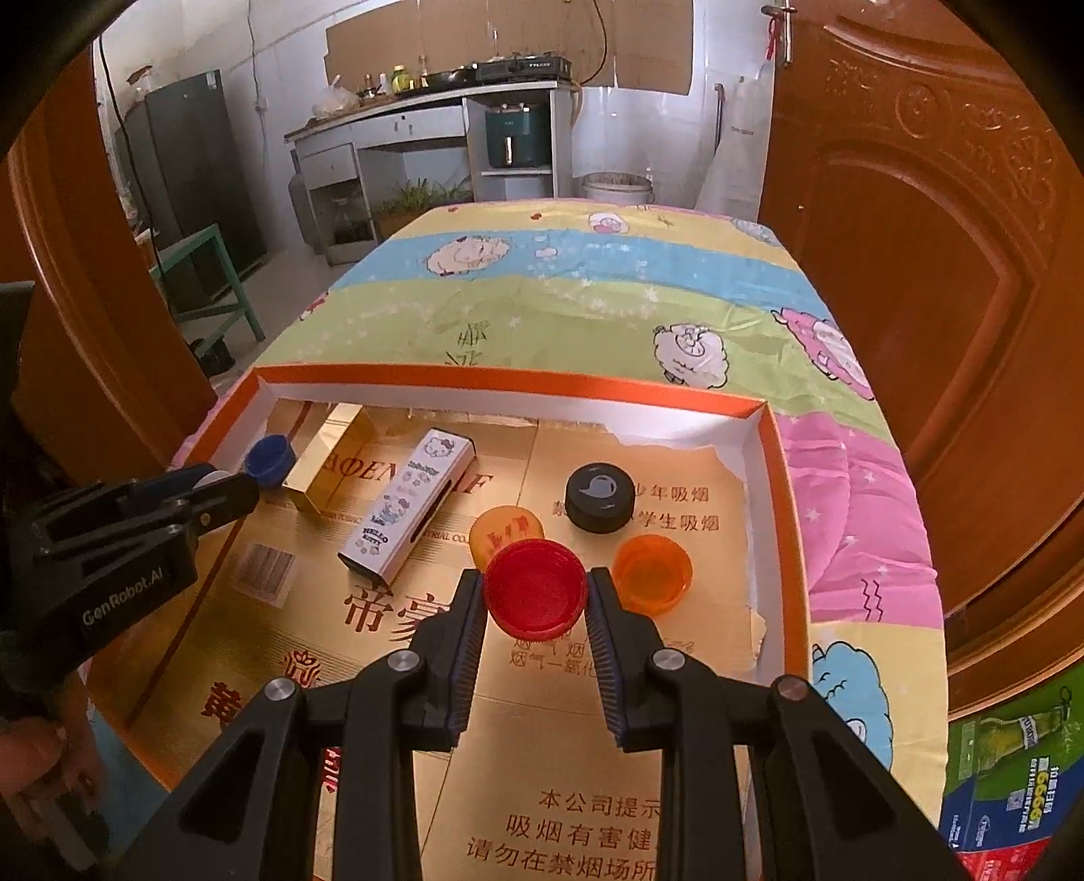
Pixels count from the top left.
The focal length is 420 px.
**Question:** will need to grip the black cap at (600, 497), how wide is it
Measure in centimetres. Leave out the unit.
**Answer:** 3

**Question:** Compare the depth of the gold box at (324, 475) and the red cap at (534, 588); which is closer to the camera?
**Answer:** red cap

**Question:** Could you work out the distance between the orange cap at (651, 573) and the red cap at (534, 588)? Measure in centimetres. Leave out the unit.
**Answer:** 6

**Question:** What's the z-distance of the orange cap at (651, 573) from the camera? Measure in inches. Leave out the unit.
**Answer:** 6

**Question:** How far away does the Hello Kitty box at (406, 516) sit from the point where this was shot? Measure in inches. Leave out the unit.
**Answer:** 7

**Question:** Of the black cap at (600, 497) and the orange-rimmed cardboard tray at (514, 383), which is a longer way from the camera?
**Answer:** orange-rimmed cardboard tray

